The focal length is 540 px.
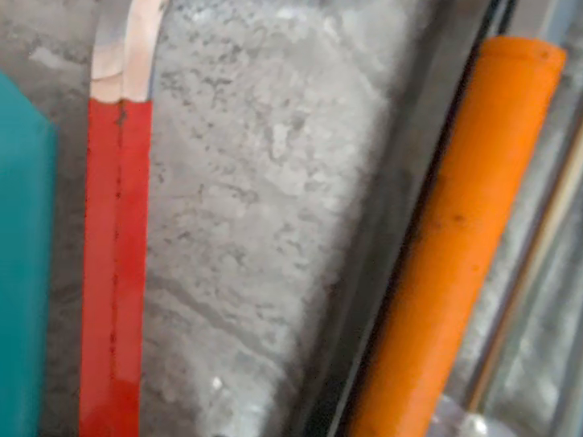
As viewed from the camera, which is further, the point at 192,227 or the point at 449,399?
the point at 449,399

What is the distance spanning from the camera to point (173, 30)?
0.295ft

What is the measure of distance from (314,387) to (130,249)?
47 millimetres

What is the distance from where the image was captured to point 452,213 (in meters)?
0.10

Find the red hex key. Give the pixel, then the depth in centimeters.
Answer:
(116, 250), 8.3 centimeters

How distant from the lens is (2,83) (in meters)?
0.07

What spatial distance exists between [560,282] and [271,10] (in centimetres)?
7.8

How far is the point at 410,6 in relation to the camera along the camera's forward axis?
10.6cm

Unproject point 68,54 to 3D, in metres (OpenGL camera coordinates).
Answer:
(-0.037, 0.026, -0.083)

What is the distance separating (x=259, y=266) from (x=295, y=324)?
0.043ft

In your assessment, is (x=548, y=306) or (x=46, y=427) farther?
(x=548, y=306)

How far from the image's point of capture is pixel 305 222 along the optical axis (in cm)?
10.6

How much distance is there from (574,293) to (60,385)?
0.338ft

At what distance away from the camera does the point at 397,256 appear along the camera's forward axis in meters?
0.10

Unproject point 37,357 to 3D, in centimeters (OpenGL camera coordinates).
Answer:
(-3.9, -2.1, -7.9)

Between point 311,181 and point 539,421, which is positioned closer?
point 311,181

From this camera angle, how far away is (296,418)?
0.370 feet

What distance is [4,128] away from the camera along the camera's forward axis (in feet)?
0.24
